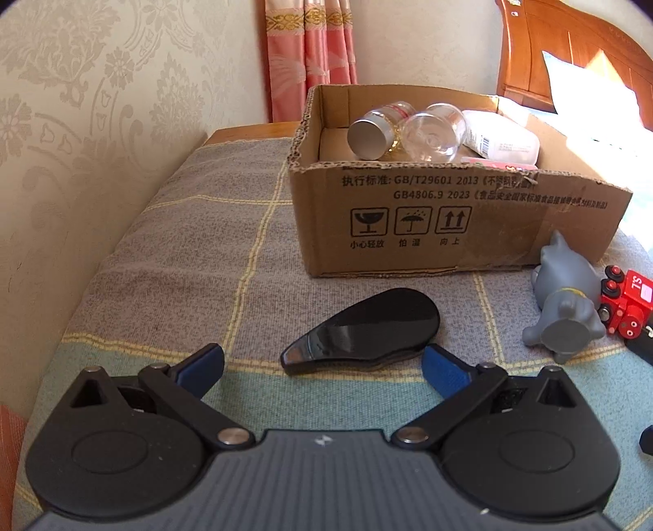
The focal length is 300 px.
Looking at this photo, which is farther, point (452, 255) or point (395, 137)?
point (395, 137)

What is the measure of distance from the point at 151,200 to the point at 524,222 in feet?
1.114

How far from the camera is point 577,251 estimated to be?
0.172 m

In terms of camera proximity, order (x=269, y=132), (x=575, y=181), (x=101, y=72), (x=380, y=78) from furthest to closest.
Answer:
(x=380, y=78)
(x=269, y=132)
(x=101, y=72)
(x=575, y=181)

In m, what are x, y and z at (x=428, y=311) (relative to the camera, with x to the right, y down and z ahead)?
(0.058, 0.020, 0.159)

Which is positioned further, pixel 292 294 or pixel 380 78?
pixel 380 78

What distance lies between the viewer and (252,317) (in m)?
0.178

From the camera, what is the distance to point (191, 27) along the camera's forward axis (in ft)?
0.992

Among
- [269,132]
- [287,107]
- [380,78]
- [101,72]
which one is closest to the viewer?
[101,72]

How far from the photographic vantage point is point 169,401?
72 mm

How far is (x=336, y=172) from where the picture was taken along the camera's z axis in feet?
0.457

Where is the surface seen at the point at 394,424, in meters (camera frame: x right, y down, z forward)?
(0.034, 0.071, 0.129)

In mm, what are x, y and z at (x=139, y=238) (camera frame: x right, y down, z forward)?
(-156, -30, 226)

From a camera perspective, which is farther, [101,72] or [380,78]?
[380,78]

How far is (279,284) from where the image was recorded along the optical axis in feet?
0.629

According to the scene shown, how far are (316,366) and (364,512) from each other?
110 mm

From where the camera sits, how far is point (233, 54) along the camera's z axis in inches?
18.87

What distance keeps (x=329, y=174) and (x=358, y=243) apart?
0.155 ft

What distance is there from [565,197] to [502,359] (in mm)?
109

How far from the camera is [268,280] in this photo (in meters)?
0.194

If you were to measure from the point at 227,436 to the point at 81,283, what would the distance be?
22.4 cm

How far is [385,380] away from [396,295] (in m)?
0.049

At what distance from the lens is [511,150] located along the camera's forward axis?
24.4 cm
